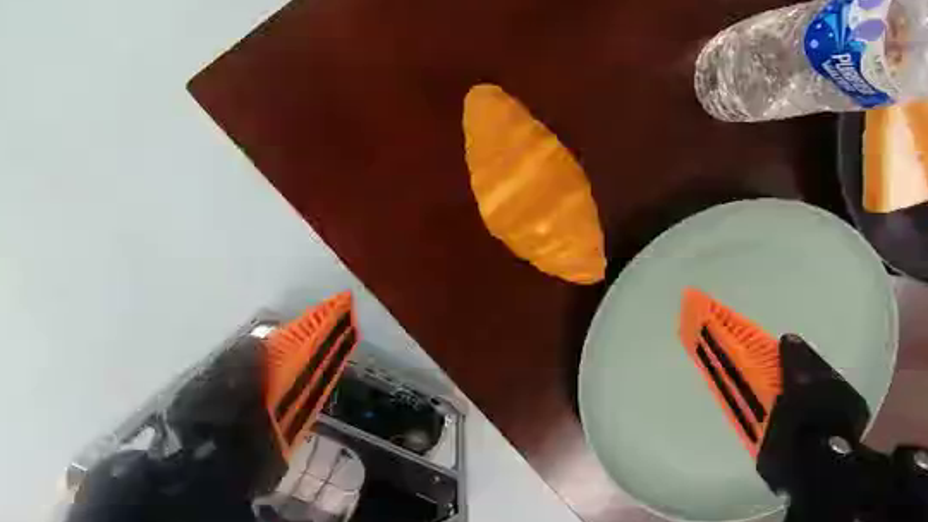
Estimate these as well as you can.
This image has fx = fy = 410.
Where is the black plate near (913,242) relative to the orange-brown croissant in the image, left or right?

Right

From the camera's view, compared with the round pale green plate near (812,287), is the orange-brown croissant right or left?

Left

Does the orange-brown croissant come in wider than 3.4 centimeters?

Yes

Up or down in the image: which way must the orange-brown croissant move to reach the round pale green plate near (812,287)?

Down

